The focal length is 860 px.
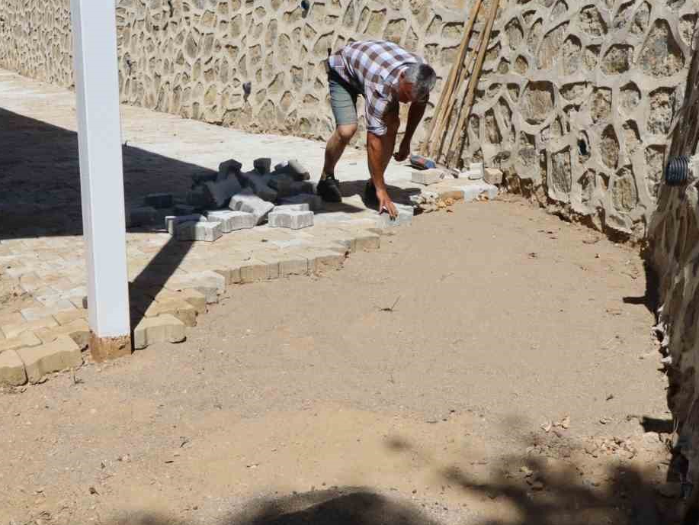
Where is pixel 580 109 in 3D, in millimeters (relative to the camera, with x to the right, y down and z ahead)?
(1587, -1060, 6159)

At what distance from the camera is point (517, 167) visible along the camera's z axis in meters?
6.88

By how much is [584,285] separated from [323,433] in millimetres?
2239

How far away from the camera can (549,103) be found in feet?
21.5

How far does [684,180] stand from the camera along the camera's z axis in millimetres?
3982

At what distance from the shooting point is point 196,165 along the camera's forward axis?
26.9 feet

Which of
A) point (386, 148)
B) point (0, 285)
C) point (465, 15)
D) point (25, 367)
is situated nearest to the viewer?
point (25, 367)

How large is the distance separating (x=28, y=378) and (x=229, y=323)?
1077mm

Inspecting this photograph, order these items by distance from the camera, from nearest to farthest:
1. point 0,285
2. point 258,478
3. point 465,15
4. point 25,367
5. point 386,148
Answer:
point 258,478 < point 25,367 < point 0,285 < point 386,148 < point 465,15

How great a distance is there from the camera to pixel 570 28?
632 cm

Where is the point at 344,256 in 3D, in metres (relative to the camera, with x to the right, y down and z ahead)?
(-0.04, -0.04, 5.43)

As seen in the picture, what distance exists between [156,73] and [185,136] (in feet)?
9.62

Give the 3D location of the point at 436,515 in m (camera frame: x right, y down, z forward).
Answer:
(0.25, 0.75, 2.60)

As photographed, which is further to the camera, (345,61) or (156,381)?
(345,61)

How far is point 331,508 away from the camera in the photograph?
2514mm

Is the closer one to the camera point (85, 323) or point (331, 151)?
point (85, 323)

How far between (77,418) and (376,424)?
3.94 ft

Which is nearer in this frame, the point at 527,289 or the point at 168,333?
the point at 168,333

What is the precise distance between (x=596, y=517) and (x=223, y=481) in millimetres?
1209

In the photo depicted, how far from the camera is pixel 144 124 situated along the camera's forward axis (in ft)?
36.4

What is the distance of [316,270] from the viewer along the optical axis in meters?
5.19

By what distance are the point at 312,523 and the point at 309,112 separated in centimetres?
748

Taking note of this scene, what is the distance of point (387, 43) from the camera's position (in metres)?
6.08
